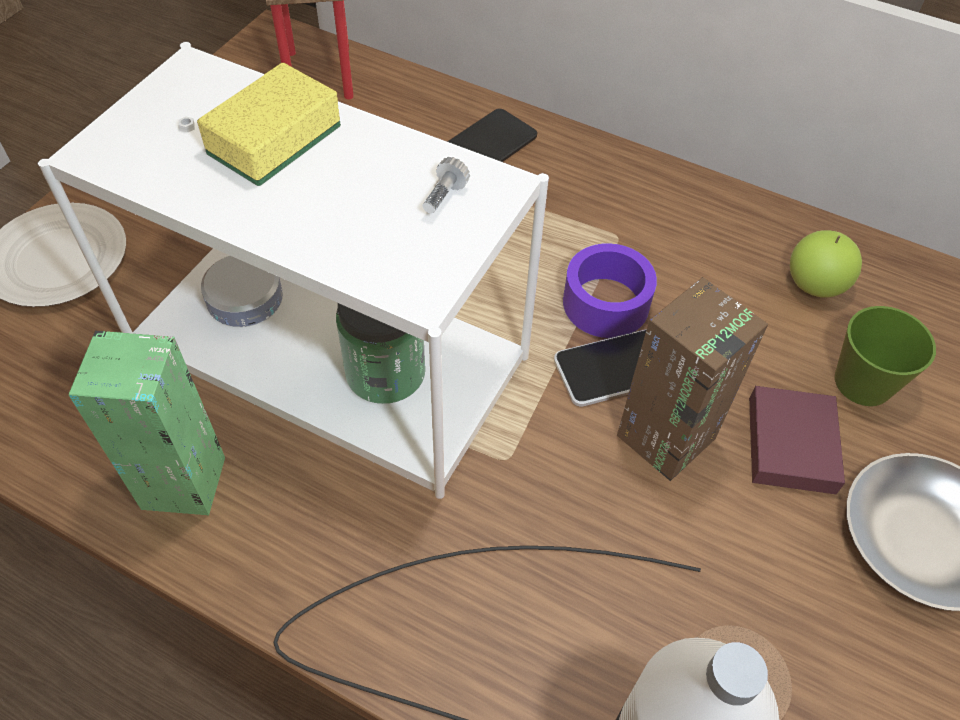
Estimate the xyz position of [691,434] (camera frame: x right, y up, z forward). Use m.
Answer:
(0.198, -0.070, 0.841)

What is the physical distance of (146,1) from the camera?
2.424 metres

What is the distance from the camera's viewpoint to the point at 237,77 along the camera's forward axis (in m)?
0.852

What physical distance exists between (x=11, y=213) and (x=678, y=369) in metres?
1.700

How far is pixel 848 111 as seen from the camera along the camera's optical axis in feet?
3.867

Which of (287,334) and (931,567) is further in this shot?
(287,334)

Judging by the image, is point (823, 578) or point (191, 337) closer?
point (823, 578)

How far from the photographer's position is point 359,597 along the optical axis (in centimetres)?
83.2

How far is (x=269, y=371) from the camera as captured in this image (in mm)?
957

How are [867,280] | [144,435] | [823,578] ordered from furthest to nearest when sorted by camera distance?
1. [867,280]
2. [823,578]
3. [144,435]

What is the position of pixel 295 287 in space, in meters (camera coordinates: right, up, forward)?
(-0.211, 0.083, 1.026)

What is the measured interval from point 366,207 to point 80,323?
44.7 centimetres

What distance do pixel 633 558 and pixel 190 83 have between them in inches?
24.27

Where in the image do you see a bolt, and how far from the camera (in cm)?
(448,180), 74.8 cm

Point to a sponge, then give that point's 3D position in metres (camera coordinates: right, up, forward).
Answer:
[270,123], at (-0.177, 0.200, 0.756)

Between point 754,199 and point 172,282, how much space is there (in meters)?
0.730

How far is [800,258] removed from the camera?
1024mm

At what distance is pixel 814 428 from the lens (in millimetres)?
920

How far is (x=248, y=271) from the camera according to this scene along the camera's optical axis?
993mm
